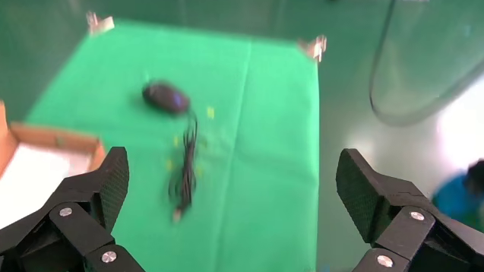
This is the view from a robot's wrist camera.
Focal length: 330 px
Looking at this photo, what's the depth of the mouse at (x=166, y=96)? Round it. 27 in
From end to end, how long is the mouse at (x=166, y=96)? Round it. 4 in
